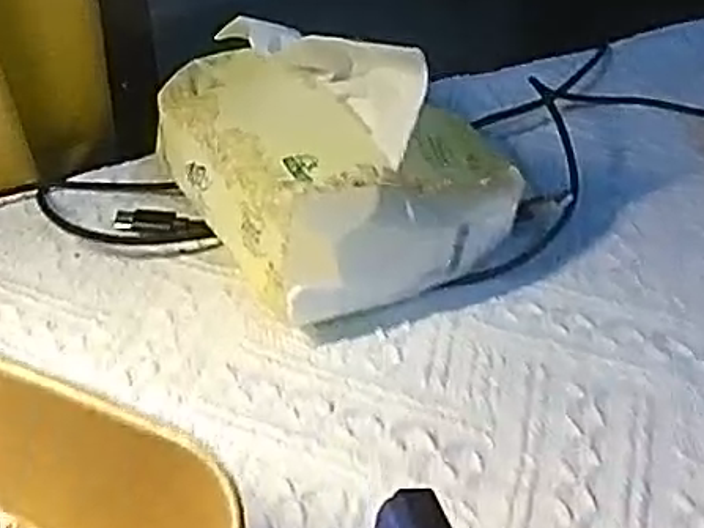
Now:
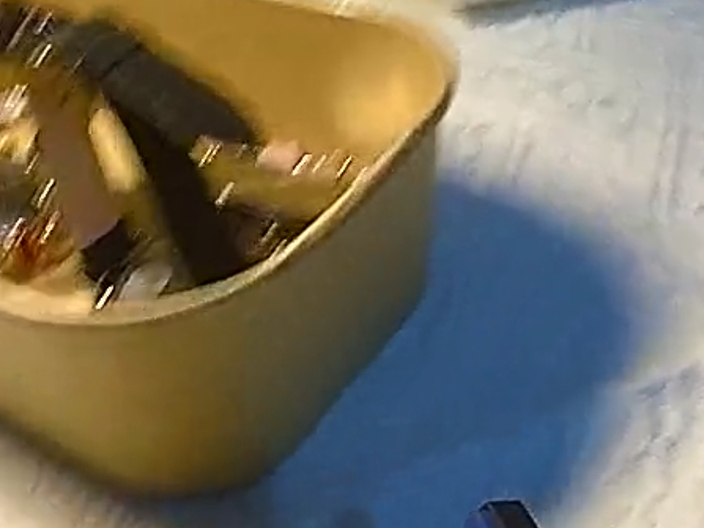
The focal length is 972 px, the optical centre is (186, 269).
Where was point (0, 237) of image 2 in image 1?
out of view
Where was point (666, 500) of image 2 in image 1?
out of view
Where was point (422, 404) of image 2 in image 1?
out of view
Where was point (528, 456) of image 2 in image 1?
out of view
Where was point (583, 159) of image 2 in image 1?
out of view
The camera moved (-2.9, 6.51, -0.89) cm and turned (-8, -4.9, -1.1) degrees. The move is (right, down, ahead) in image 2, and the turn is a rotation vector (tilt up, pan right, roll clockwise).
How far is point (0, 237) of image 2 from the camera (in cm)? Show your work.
Match in image 1: out of view, so can't triangulate
Estimated depth ≈ 24.1 cm
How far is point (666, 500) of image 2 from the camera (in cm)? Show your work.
Match in image 1: out of view, so can't triangulate
Estimated depth ≈ 16.2 cm
